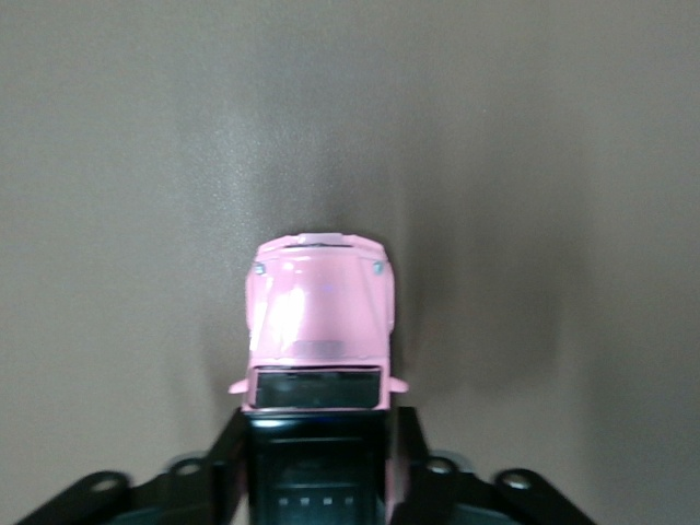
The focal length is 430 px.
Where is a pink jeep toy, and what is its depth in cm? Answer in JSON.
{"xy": [319, 289], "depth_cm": 14.0}
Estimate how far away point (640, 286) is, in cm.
16.8
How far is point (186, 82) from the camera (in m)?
0.157
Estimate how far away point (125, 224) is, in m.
0.162
